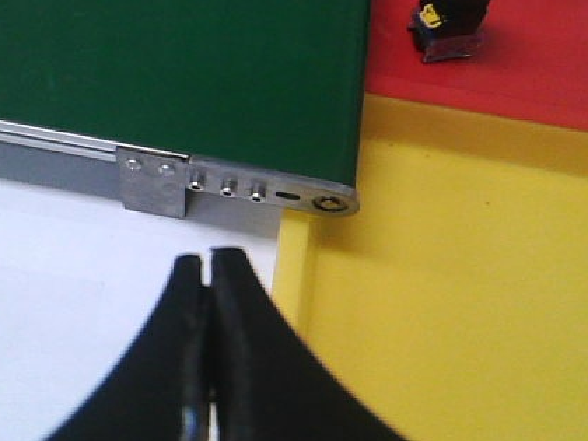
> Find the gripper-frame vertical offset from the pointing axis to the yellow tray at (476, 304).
0.143 meters down
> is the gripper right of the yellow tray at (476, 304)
no
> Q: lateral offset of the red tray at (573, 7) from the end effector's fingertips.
0.237 meters to the right
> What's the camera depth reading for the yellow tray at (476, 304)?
about 0.356 meters
